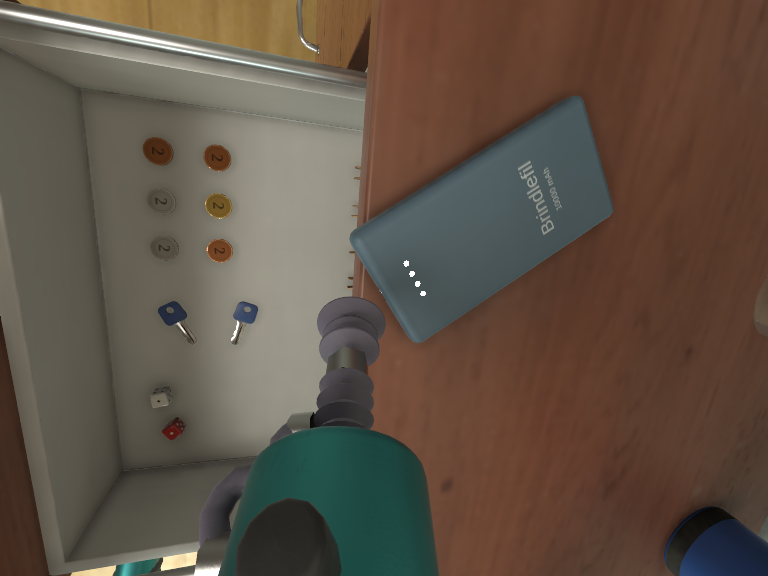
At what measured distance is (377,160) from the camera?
0.162 meters

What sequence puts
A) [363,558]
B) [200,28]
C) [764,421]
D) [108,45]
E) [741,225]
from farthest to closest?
[200,28], [764,421], [741,225], [108,45], [363,558]

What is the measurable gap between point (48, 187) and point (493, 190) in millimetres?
321

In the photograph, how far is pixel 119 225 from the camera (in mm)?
321

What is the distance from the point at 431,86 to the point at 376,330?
0.395ft

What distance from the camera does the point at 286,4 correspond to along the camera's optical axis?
2.714ft

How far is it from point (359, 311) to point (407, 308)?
0.055 metres

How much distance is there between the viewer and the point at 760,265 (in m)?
0.251

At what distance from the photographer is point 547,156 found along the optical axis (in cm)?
16.6

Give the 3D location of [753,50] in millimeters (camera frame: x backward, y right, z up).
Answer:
(-201, 220, 141)

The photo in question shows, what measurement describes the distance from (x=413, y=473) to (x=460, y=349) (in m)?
0.140

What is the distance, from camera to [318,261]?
1.239ft

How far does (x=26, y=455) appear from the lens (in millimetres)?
256

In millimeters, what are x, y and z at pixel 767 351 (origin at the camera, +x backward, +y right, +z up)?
(-280, 317, -52)

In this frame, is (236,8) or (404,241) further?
(236,8)

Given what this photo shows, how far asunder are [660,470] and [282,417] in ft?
1.244

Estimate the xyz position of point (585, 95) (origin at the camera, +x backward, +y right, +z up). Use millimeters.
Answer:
(-181, 108, 103)

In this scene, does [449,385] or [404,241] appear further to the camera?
[449,385]

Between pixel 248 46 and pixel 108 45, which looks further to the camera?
pixel 248 46

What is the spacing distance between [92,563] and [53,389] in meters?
0.159

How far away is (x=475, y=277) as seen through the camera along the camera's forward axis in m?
0.173

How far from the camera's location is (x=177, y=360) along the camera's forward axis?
0.366m

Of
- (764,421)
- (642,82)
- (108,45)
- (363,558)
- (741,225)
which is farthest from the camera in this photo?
(764,421)
